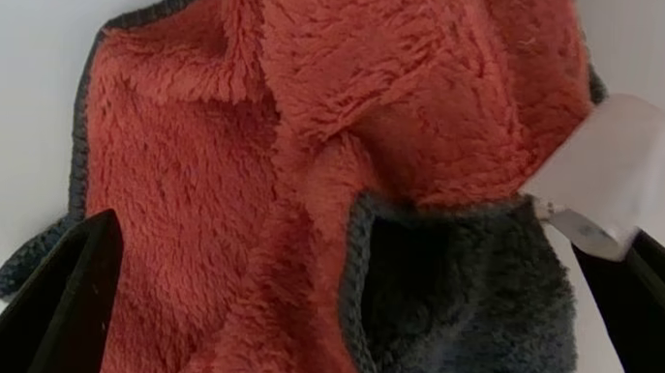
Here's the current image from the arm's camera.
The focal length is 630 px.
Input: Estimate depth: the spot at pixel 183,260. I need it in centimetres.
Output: about 14.7 centimetres
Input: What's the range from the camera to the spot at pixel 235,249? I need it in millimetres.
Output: about 145 millimetres
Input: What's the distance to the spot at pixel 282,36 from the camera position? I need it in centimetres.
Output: about 11.6 centimetres
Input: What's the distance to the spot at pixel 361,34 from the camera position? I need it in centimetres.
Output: about 11.2 centimetres
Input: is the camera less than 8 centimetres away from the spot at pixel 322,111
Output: nope
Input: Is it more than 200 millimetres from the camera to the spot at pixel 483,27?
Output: nope
